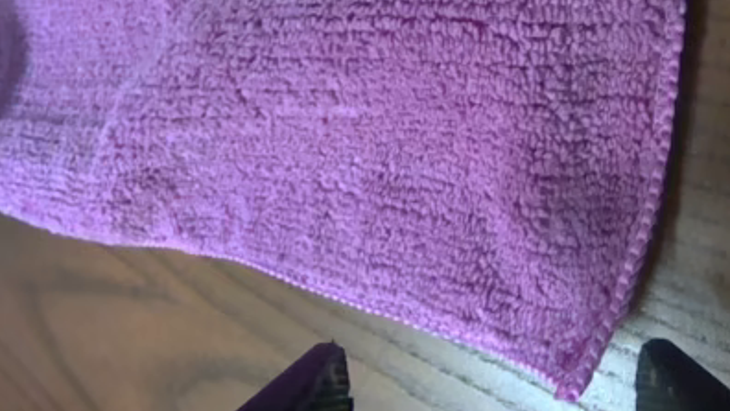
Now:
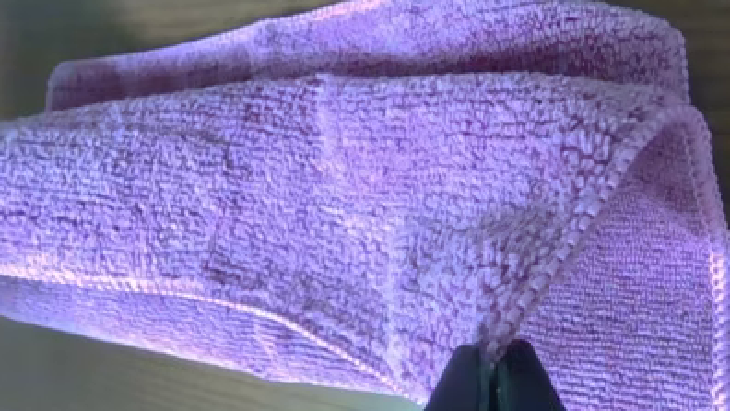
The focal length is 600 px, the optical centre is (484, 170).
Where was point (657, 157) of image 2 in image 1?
moved
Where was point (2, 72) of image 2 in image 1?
out of view
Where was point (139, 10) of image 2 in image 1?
out of view
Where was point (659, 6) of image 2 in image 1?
out of view
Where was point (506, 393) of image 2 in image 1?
on the gripper
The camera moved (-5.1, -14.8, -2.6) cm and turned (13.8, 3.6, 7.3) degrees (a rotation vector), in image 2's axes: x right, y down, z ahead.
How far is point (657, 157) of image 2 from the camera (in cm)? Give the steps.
Match in image 1: it moved, so can't triangulate
Estimated depth ≈ 14.2 cm
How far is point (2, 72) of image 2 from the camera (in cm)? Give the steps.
Match in image 1: out of view, so can't triangulate
Estimated depth ≈ 30.7 cm
